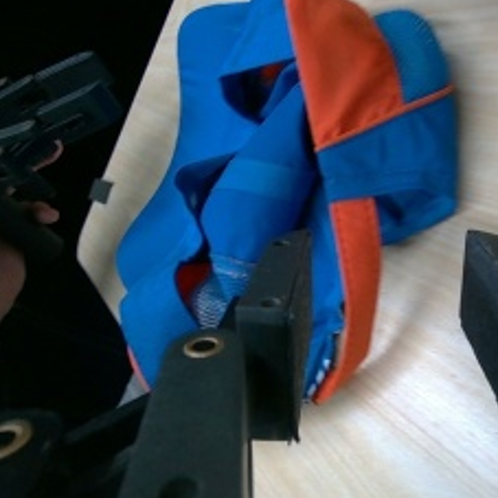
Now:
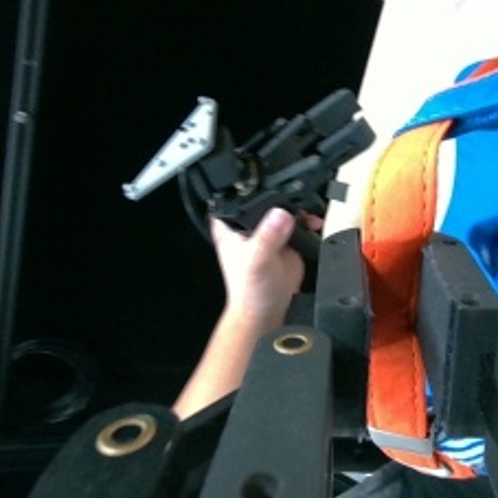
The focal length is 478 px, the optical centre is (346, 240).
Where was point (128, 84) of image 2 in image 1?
out of view
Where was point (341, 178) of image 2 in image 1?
[107, 176]
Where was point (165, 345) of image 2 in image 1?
out of view
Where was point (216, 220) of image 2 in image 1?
out of view
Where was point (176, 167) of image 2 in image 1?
out of view
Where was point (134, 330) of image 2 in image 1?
out of view
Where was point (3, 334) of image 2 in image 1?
out of view
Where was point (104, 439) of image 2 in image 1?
on the gripper
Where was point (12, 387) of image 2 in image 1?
out of view
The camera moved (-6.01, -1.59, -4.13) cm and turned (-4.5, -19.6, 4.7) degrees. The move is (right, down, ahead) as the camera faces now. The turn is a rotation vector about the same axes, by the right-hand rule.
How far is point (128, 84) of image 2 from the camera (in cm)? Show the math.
Same point in image 1: out of view, so can't triangulate
Estimated depth: about 100.6 cm
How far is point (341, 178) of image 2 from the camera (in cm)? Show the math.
Same point in image 1: (107, 176)
Lens distortion: small
With the camera's turn undone = (107, 176) rotated by (4.5, 19.6, -4.7) degrees = (281, 157)
Shift in x = 281 - 341 = -60 px
Pixels from centre = 281 - 346 = -65 px
Depth = (focal length * move right - pixels from centre * move ahead) / shift = (478 * (-6.01) - (-65) * (-4.13)) / (-60) = (-2872.78 - 268.45) / (-60) = -3141.23 / (-60) = 52.4 cm
